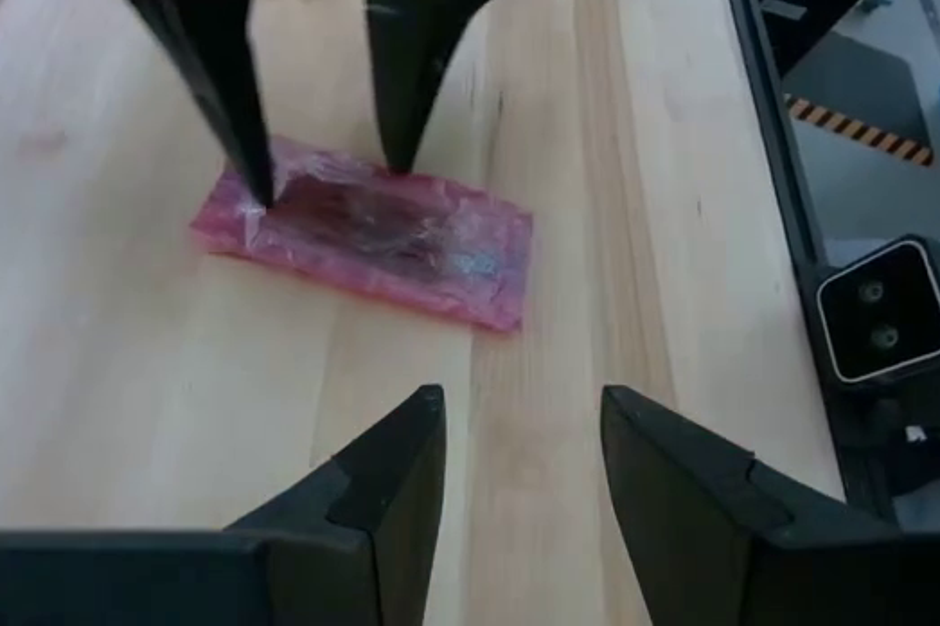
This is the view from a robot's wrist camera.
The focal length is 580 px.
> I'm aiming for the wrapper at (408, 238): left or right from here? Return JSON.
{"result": "left"}
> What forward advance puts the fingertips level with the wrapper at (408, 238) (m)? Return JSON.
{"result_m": 0.10}
